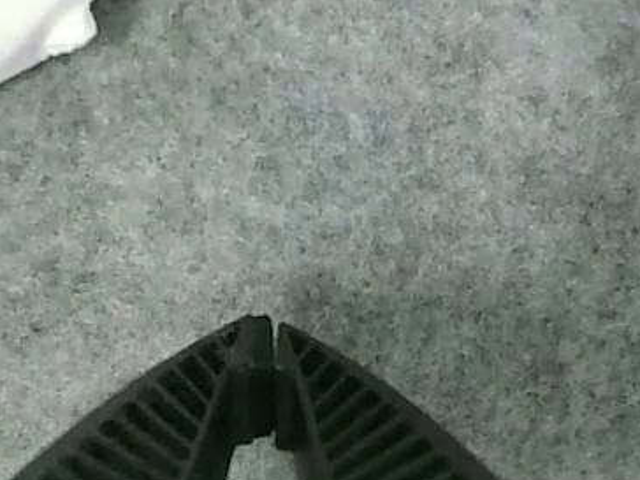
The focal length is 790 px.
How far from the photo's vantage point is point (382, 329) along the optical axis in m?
0.14

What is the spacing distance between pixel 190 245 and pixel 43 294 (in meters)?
0.03

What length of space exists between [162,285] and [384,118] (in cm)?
4.9

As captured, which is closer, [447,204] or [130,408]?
[130,408]

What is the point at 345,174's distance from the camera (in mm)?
139

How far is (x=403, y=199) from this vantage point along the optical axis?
13.9 cm

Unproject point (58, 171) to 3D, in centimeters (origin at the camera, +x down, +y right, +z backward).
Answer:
(-1.2, -4.6, -14.0)

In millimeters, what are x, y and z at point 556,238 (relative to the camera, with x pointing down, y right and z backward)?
(0, 41, -138)

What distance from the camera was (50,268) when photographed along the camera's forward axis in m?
0.14

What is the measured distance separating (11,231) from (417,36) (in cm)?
8.0

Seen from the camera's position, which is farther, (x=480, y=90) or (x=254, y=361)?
(x=480, y=90)

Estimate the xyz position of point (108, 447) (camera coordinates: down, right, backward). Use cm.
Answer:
(2.5, -2.5, -9.6)

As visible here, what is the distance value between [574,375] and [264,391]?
0.05 m

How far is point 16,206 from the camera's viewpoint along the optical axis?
0.459 ft

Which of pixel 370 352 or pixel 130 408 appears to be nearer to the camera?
pixel 130 408

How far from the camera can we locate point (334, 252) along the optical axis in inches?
5.45

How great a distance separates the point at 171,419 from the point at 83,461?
0.049ft

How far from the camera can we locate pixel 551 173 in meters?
0.14

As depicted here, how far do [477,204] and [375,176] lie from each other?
0.061 feet

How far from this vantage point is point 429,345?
137mm

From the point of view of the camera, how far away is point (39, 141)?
0.14 metres
